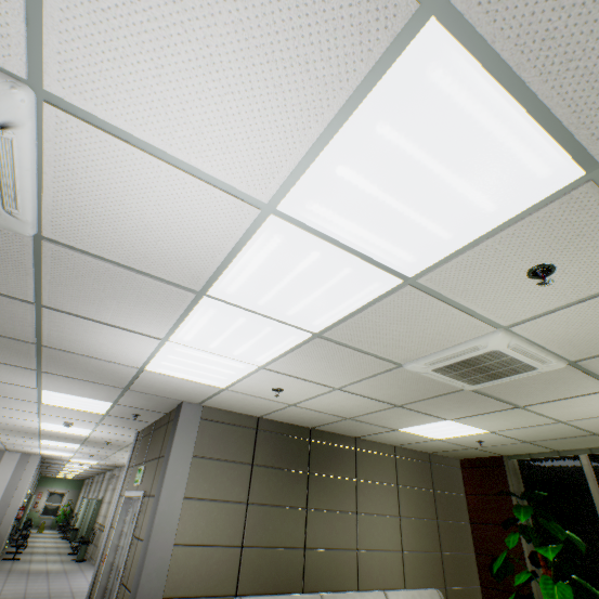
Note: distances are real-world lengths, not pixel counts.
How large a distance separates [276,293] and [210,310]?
602mm

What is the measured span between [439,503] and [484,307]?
616cm

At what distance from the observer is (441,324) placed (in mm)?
2597

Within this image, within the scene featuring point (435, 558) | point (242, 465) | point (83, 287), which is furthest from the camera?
point (435, 558)

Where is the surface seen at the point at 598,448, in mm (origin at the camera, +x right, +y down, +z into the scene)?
(4970, 2482, 5751)

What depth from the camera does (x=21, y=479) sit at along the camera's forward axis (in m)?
12.5

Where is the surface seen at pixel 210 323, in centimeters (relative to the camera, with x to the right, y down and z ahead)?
(-73, 19, 284)

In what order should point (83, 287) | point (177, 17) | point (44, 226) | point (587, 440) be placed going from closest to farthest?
point (177, 17) < point (44, 226) < point (83, 287) < point (587, 440)

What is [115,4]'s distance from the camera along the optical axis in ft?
3.46

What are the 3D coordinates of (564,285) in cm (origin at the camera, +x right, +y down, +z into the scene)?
(161, -9, 209)

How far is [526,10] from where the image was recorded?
1.00m

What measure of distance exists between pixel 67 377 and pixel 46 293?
7.57 ft

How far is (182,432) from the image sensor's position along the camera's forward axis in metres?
4.79

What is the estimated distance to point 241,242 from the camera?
6.48 ft

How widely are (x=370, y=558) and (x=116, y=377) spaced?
15.9 feet

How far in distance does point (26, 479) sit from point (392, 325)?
15715 millimetres

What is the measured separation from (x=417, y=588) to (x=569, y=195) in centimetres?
683

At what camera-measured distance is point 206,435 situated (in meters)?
4.97

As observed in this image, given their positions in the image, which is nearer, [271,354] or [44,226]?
[44,226]

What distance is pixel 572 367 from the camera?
3109 millimetres

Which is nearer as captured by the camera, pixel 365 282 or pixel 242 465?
pixel 365 282

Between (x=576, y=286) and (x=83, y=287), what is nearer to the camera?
(x=576, y=286)

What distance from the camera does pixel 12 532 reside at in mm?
13034
